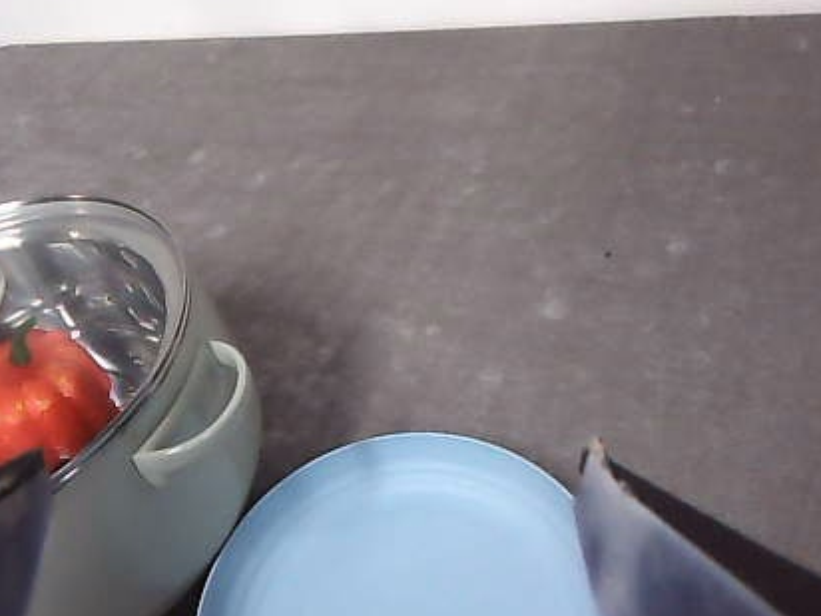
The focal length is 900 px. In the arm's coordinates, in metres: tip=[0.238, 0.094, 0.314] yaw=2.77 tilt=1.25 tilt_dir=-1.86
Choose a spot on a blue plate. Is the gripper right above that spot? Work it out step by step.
Blue plate: pixel (405, 613)
Where the gripper would land: below the image
Offset right in the image ≈ -0.018 m
Offset up in the image ≈ 0.149 m
Image right, in the arm's axes = (cos(yaw), sin(yaw)) = (cos(2.77), sin(2.77)) = (-0.932, 0.363)
Image up, in the arm's axes = (-sin(yaw), cos(yaw)) = (-0.363, -0.932)
Move = offset right * image right + offset up * image up = -0.018 * (-0.932, 0.363) + 0.149 * (-0.363, -0.932) = (-0.037, -0.145) m
Target = tip + move = (0.238, 0.094) + (-0.037, -0.145) = (0.201, -0.051) m
Distance to move = sqrt((-0.037)^2 + (-0.145)^2) = 0.150 m
Lined up (within 0.02 m)? 0.150 >= 0.02, so no
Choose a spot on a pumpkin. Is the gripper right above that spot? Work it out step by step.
Pumpkin: pixel (34, 395)
Where the gripper would land: below the image
Offset right in the image ≈ -0.192 m
Offset up in the image ≈ 0.241 m
Image right, in the arm's axes = (cos(yaw), sin(yaw)) = (cos(2.77), sin(2.77)) = (-0.932, 0.363)
Image up, in the arm's axes = (-sin(yaw), cos(yaw)) = (-0.363, -0.932)
Move = offset right * image right + offset up * image up = -0.192 * (-0.932, 0.363) + 0.241 * (-0.363, -0.932) = (0.091, -0.294) m
Target = tip + move = (0.238, 0.094) + (0.091, -0.294) = (0.329, -0.200) m
Distance to move = sqrt(0.091^2 + (-0.294)^2) = 0.308 m
Lined up (within 0.02 m)? 0.308 >= 0.02, so no
